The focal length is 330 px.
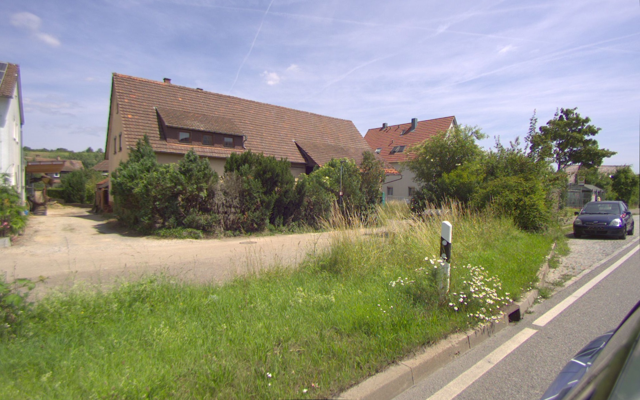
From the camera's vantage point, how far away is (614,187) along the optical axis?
41.3 metres

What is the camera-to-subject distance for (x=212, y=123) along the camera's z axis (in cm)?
2548

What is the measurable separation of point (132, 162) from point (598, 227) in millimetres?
22013

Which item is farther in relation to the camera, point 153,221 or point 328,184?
point 328,184

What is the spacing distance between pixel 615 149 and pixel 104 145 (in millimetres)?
40299

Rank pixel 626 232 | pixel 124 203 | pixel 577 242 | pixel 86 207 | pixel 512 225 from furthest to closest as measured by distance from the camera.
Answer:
pixel 86 207, pixel 124 203, pixel 626 232, pixel 577 242, pixel 512 225

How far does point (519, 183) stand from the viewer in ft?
40.4

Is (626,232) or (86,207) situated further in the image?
(86,207)

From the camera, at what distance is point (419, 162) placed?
58.5 feet

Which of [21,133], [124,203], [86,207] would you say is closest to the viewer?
[124,203]

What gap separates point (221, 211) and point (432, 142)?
1110 centimetres

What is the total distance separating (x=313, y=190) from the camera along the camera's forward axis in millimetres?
19183

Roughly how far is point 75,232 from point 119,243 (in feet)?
15.4

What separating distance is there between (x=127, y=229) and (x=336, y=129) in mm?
24665

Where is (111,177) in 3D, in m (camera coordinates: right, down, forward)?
(-11.35, -1.02, 18.42)

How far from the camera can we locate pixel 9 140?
17670 millimetres

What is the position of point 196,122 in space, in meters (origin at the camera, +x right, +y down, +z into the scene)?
(-8.86, -5.31, 24.66)

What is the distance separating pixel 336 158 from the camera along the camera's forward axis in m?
27.5

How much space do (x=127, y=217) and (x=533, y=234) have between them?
17.7 meters

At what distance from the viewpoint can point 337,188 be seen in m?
21.2

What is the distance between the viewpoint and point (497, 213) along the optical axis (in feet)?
36.0

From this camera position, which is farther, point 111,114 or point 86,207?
point 86,207

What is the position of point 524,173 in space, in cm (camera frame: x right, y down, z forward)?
(810, -86, 1285)
